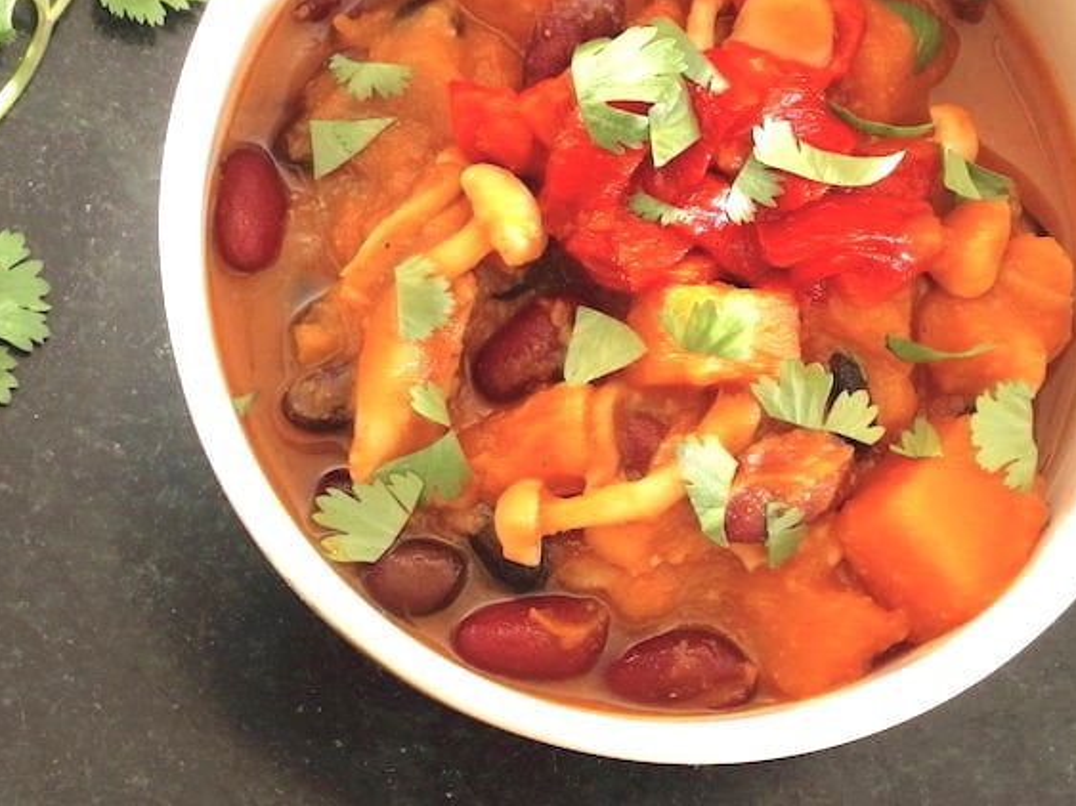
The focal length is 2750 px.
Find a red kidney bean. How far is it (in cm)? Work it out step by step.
Position in the image: (685, 671)
Edge pixels: (604, 671), (757, 671)
Span in pixels = 757 − 604 = 153 px
True span ≈ 1.9 cm
Depth = focal length × true span / span in pixels = 2750 × 1.9 / 153 = 34.2 cm
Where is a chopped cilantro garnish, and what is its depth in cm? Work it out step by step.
Position in the image: (388, 501)
Edge pixels: (323, 545), (461, 451)
Span in pixels = √((461 − 323)² + (545 − 451)²) = 167 px
True span ≈ 2.1 cm
Depth = focal length × true span / span in pixels = 2750 × 2.1 / 167 = 34.6 cm
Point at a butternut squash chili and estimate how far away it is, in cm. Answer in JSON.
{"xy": [641, 279], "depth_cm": 33.9}
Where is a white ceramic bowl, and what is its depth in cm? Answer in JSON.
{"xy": [1071, 46], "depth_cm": 35.9}
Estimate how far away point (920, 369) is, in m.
0.352
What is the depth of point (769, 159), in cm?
33.7
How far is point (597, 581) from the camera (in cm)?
34.9
